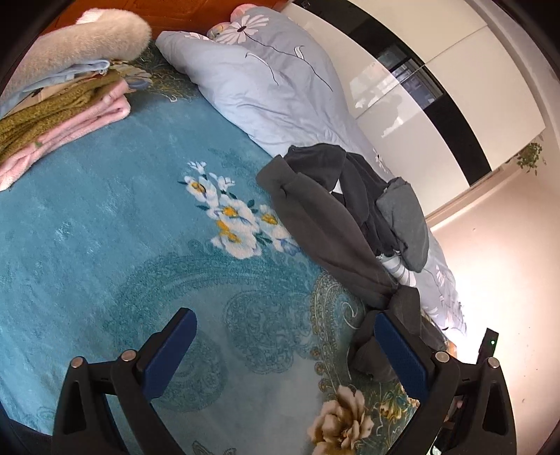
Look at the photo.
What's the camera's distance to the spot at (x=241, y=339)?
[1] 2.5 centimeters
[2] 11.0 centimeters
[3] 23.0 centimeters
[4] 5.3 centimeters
3
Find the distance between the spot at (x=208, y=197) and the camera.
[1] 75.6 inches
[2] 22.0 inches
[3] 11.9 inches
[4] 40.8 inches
3
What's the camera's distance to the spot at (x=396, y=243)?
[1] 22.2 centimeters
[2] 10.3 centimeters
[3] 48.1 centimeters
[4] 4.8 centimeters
3
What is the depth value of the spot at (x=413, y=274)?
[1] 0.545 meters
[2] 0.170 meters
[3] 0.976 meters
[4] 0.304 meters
1
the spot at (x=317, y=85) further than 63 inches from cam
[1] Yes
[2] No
2
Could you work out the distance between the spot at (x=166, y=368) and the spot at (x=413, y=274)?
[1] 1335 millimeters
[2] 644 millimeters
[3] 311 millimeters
2
